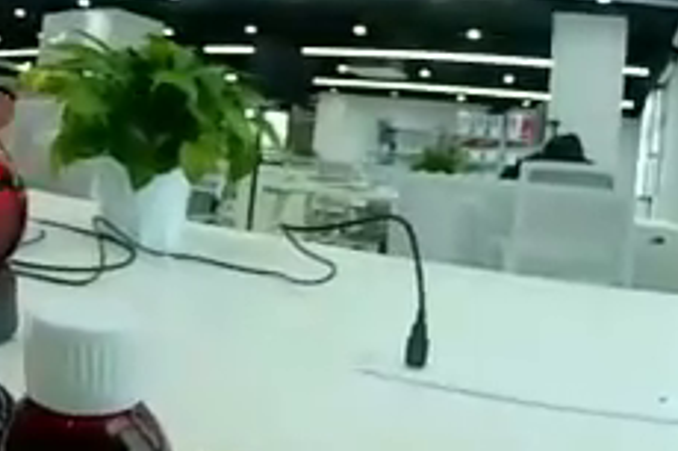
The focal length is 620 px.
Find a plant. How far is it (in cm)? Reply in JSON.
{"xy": [151, 107], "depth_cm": 81.4}
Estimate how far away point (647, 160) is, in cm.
551.1
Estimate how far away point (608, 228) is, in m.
1.101
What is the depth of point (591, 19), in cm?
504.3
